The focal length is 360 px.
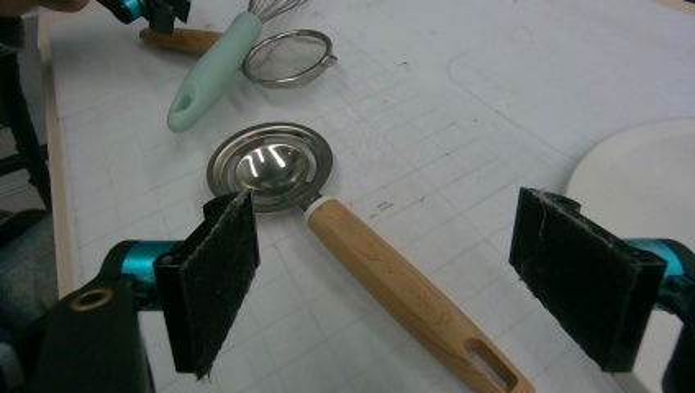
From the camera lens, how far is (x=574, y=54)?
28.3 cm

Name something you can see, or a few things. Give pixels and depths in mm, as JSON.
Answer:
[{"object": "steel scoop", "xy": [386, 277], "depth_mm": 156}]

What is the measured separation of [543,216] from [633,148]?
16.5cm

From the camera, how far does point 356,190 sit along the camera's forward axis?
0.691ft

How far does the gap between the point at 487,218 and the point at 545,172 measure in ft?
0.169

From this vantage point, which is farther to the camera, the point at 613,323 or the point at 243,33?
the point at 243,33

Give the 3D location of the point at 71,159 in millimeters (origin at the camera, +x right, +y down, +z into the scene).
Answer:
(-193, -25, 246)

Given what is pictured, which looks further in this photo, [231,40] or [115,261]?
[231,40]

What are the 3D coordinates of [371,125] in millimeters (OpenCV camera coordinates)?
(16, -49, 246)

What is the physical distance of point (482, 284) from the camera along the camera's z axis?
170mm

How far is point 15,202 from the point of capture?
1091 millimetres

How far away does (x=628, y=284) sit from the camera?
2.52 inches

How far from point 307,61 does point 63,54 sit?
0.245m

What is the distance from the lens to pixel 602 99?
248mm

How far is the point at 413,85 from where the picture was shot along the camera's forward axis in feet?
0.891

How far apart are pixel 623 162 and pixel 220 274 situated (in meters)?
0.218

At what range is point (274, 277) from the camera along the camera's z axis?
7.07 inches

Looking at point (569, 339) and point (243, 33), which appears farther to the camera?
point (243, 33)
